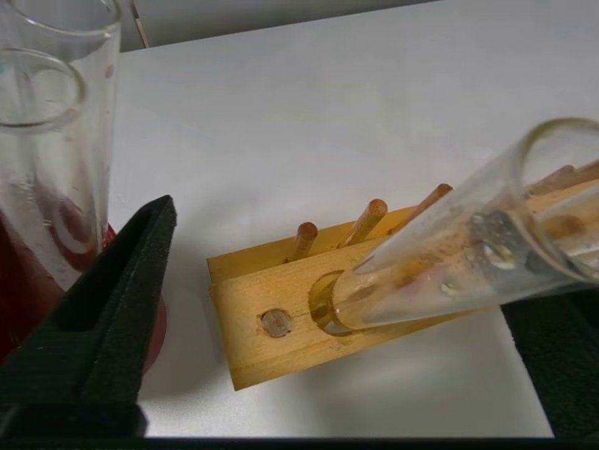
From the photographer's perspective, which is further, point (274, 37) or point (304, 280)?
point (274, 37)

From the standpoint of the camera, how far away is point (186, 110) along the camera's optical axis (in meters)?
0.256

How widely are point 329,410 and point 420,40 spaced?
25.4cm

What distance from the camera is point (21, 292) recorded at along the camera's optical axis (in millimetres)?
164

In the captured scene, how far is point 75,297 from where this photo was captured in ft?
0.266

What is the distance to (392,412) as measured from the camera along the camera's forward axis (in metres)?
0.208

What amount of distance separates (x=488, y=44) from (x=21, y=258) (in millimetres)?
321

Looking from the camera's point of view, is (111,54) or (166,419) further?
(111,54)

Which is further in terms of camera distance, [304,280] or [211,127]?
[211,127]

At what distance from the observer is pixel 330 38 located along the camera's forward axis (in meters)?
0.285

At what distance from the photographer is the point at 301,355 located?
0.128m

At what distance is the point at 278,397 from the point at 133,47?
24.4cm

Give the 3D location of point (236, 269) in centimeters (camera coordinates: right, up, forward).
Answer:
(-3.3, -2.3, 20.9)

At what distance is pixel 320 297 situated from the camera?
0.135 m

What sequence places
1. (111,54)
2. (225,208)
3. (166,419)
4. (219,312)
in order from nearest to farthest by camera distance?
(219,312)
(166,419)
(225,208)
(111,54)

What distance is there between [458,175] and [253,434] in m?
0.192

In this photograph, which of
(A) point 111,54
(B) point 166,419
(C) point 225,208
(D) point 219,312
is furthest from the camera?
(A) point 111,54

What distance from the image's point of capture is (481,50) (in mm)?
294

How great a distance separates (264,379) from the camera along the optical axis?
0.127m

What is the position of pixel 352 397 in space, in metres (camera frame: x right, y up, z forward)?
(0.027, -0.089, 0.208)

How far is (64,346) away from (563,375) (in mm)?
98

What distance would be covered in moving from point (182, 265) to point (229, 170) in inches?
2.50

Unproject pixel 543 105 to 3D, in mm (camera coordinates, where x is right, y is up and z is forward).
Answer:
(170, 84, 283)
